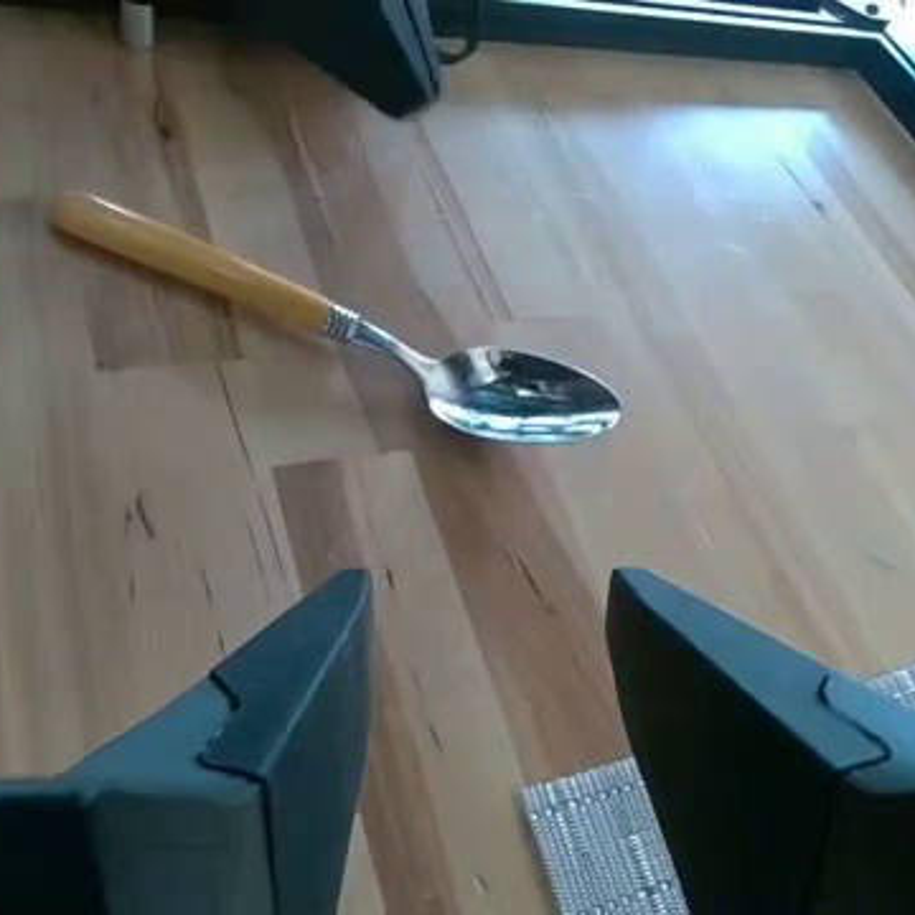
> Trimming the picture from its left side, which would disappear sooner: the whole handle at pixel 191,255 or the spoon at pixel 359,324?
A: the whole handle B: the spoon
A
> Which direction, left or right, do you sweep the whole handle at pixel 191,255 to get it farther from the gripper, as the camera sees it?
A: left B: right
A
